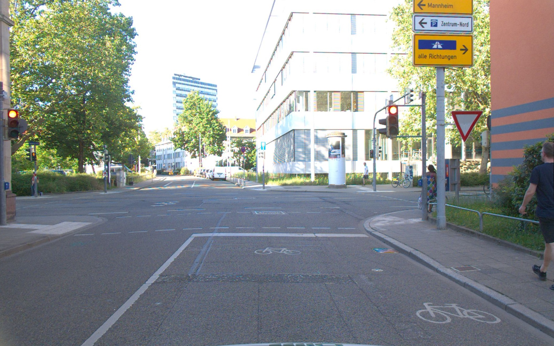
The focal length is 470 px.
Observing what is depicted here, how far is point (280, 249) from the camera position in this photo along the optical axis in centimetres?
922

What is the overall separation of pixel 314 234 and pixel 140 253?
4292 millimetres

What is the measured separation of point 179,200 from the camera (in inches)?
935

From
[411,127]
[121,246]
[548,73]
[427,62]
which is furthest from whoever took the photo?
[411,127]

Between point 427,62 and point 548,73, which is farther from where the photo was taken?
point 548,73

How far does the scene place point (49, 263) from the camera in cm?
866

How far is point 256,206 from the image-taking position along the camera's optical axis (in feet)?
62.9

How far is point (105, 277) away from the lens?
7120 mm

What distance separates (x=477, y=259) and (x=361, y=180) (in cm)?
3307

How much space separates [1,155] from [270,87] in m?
55.7

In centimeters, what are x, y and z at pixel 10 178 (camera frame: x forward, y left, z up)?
(1447, 841, -24)

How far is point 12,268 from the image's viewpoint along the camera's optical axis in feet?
26.9

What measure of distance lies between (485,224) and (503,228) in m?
0.69

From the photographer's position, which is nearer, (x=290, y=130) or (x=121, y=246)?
(x=121, y=246)

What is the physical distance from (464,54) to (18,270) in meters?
10.4

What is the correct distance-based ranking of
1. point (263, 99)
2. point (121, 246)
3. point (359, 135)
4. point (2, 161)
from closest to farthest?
point (121, 246), point (2, 161), point (359, 135), point (263, 99)

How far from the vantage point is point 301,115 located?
47.1m

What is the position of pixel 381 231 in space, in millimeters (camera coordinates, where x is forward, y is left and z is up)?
(11736, -2520, -1472)

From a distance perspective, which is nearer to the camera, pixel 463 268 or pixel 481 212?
pixel 463 268

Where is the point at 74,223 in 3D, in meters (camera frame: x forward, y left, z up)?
(14.77, 6.56, -1.61)

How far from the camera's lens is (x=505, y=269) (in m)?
7.07

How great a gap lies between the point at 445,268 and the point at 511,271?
0.98m

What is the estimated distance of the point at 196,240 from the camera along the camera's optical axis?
10313mm
